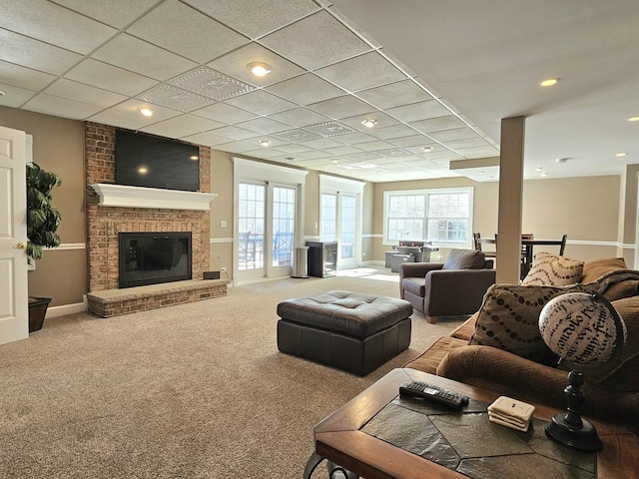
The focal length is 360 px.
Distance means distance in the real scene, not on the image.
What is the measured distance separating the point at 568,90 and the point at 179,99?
3637mm

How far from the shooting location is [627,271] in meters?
1.68

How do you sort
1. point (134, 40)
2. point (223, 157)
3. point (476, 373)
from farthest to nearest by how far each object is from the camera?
point (223, 157)
point (134, 40)
point (476, 373)

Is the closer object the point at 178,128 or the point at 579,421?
the point at 579,421

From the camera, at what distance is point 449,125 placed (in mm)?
4559

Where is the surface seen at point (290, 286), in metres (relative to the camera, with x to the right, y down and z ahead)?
(-0.55, 0.89, 6.70)

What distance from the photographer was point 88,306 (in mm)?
4699

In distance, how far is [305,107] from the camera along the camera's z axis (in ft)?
13.1

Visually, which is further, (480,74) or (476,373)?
(480,74)

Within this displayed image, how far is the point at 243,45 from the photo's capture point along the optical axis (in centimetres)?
263

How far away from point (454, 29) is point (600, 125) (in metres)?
3.04

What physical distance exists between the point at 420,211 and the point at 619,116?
20.2 ft

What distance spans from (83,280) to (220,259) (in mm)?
2186

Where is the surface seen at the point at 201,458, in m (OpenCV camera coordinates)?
(-0.60, 1.10, 1.79)

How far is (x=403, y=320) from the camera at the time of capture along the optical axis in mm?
3312

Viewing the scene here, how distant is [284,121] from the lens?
452 cm

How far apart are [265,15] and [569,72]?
86.1 inches

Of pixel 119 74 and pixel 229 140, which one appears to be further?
pixel 229 140

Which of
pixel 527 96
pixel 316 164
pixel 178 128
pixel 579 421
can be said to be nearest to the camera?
pixel 579 421

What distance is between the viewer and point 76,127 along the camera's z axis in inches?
180

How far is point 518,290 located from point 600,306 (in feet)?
1.95

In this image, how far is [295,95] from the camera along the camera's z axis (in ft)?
11.8

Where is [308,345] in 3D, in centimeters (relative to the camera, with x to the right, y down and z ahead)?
(-10, 92, 306)
